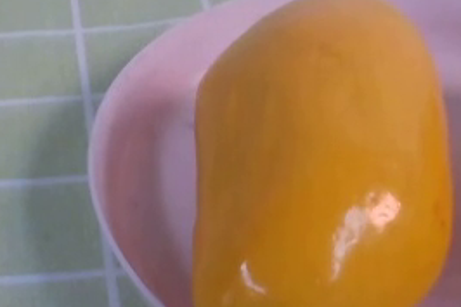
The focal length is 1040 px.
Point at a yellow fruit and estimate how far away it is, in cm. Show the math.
Location: (324, 195)
Edge pixels: (198, 172), (449, 172)
Size in pixels = 449 − 198 = 251 px
True size ≈ 5.9 cm
Distance = focal length × true size / size in pixels = 1040 × 5.9 / 251 = 24.4 cm
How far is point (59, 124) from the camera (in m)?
0.34
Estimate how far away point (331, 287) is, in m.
0.23
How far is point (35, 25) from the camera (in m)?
0.38
